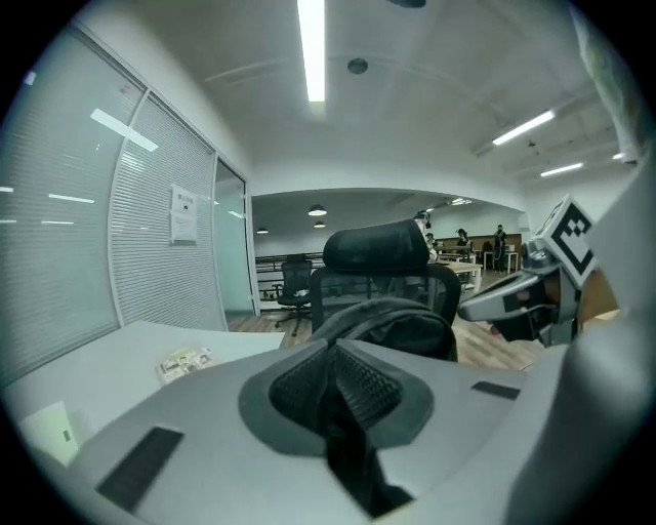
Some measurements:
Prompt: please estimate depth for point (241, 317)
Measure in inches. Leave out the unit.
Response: 86

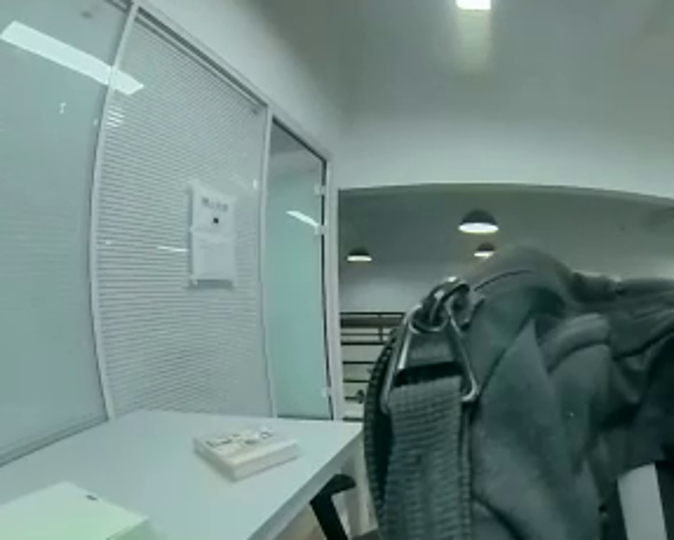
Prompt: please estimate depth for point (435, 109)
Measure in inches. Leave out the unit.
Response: 118

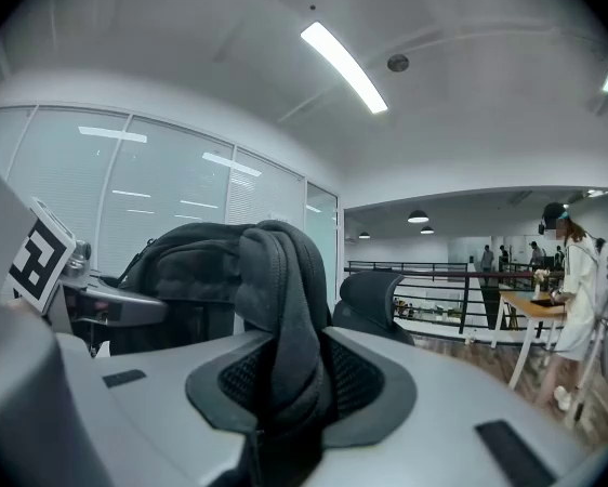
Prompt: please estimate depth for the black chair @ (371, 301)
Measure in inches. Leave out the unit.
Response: 21

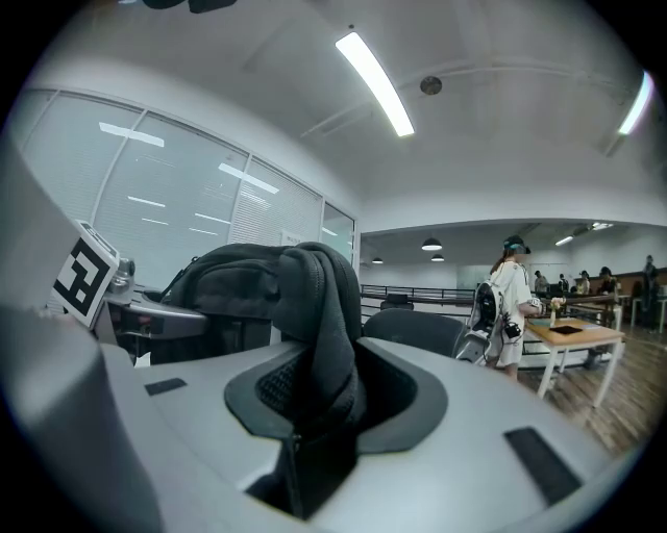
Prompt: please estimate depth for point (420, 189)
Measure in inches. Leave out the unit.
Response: 88

